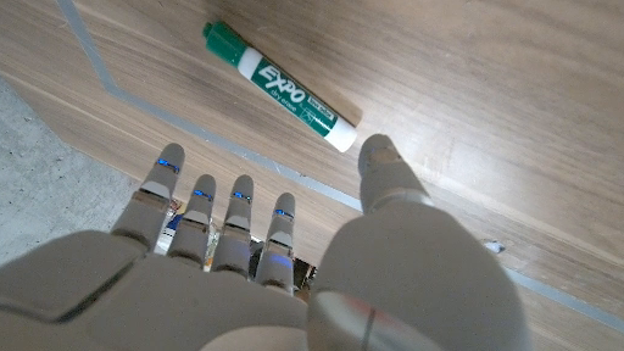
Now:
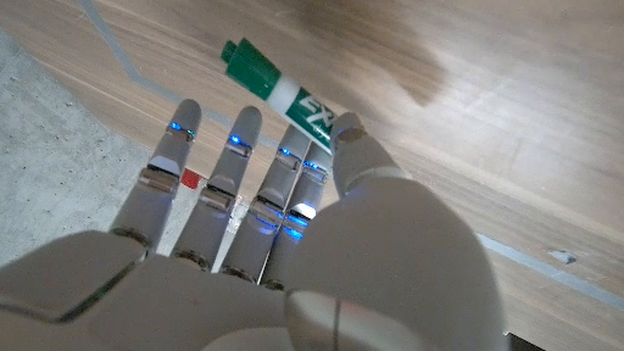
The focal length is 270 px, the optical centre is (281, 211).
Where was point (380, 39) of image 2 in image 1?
[343, 52]
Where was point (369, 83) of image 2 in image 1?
[335, 91]
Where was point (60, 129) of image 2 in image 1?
[15, 145]
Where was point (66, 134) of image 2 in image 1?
[21, 150]
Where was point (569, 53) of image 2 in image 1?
[479, 64]
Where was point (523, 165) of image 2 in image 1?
[457, 161]
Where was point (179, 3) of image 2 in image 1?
[168, 16]
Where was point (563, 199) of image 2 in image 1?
[489, 190]
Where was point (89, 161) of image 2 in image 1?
[44, 180]
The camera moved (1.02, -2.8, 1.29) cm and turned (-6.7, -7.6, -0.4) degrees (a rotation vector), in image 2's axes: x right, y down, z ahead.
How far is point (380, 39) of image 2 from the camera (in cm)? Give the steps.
Same point in image 1: (343, 52)
Lens distortion: small, but non-square pixels can throw off triangulation
Depth by eye: about 12.8 cm
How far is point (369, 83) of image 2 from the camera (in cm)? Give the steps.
Same point in image 1: (335, 91)
Lens distortion: small, but non-square pixels can throw off triangulation
Depth by eye: about 15.3 cm
